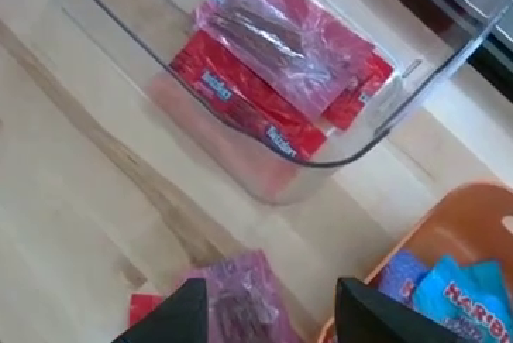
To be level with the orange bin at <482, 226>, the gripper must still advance 6.4 in.
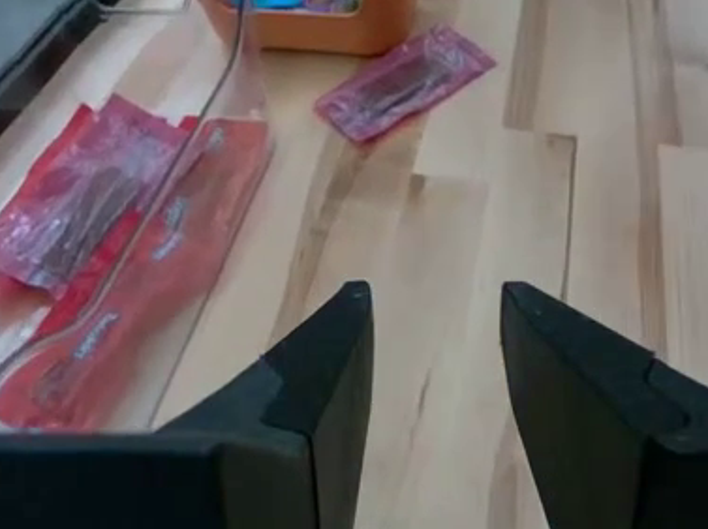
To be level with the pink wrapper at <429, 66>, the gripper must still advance 11.9 in.
